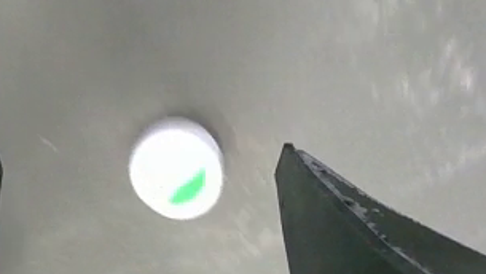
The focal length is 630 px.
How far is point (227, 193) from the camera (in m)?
0.233
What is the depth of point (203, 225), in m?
0.238
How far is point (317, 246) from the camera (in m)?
0.114
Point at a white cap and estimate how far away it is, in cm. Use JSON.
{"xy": [177, 176], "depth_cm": 22.3}
